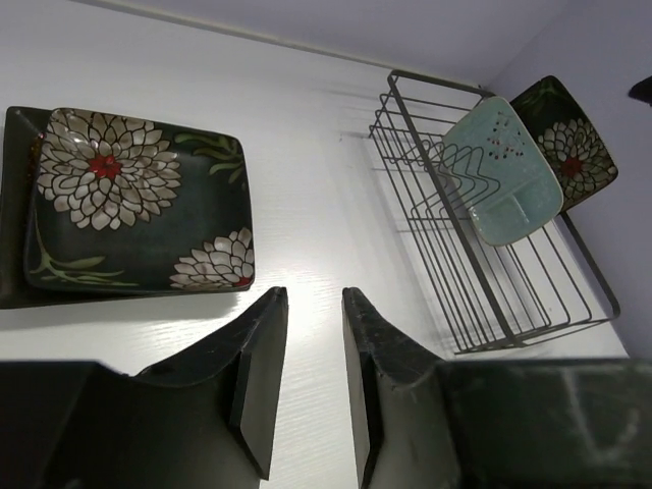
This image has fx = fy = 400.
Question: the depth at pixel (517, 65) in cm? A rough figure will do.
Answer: 88 cm.

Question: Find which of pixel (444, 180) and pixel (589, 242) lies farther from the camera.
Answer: Pixel (589, 242).

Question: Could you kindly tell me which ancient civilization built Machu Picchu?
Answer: Machu Picchu was built by the Inca civilization.

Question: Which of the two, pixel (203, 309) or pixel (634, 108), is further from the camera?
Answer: Pixel (634, 108).

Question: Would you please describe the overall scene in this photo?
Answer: A dark gripper with two fingers reaches over a white surface. On the left are stacked dark dishes decorated with pale flowers, and on the right a dark wire rack holds a light blue-green dish and another dark floral one. A pale wall is visible behind them.

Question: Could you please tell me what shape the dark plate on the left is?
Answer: It is roughly rectangular with rounded corners.

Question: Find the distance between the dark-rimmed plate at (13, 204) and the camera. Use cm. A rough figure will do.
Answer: 33 cm.

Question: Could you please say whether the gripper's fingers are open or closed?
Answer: They are slightly open.

